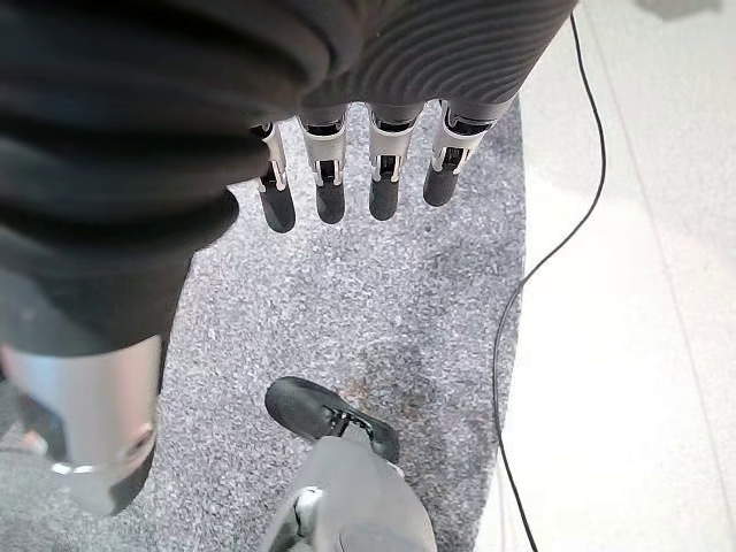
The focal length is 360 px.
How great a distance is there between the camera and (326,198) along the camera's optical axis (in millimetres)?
180

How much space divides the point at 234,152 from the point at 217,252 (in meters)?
0.58

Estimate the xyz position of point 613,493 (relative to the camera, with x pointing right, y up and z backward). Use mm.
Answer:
(366, -276, -511)

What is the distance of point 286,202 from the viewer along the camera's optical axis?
0.18 metres

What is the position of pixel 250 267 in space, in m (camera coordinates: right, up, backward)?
(-0.165, 0.046, -0.592)

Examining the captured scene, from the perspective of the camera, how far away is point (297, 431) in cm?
51.2

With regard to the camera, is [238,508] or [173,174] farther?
[238,508]

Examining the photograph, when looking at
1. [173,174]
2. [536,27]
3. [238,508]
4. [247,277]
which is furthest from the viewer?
[247,277]

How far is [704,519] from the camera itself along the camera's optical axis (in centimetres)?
50.1

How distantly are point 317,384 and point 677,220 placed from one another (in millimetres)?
656

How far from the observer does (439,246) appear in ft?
1.93

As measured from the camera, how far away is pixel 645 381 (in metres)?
0.55

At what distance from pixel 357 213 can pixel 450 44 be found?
535 mm

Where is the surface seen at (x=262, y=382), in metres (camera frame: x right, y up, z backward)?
(-0.132, -0.129, -0.544)

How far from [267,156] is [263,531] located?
0.56 metres

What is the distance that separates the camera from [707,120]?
66.3cm

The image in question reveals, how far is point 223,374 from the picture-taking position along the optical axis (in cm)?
55.0

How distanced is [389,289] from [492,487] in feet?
1.03

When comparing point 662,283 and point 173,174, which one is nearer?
point 173,174

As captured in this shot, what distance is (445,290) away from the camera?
569 millimetres

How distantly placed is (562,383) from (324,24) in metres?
0.61

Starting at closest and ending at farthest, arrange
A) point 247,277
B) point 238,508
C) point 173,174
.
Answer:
point 173,174, point 238,508, point 247,277

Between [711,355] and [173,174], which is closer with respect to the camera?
[173,174]
